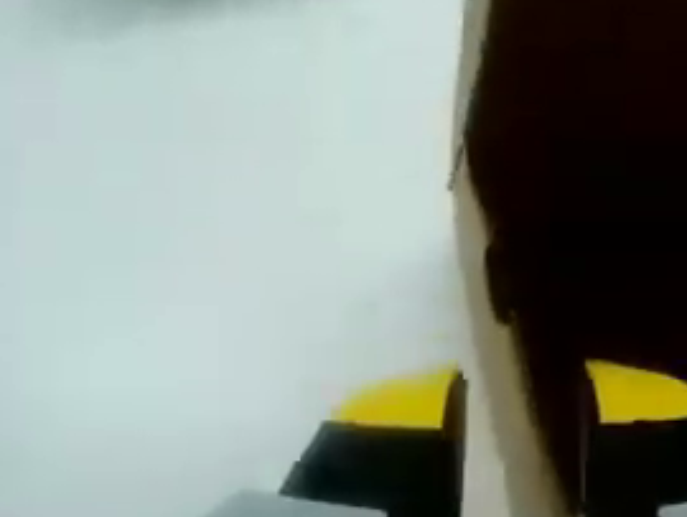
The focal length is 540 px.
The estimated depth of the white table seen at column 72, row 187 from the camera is 0.336 metres.
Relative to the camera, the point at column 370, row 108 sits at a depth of 0.339 metres.
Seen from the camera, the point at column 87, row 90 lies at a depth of 0.394 metres.
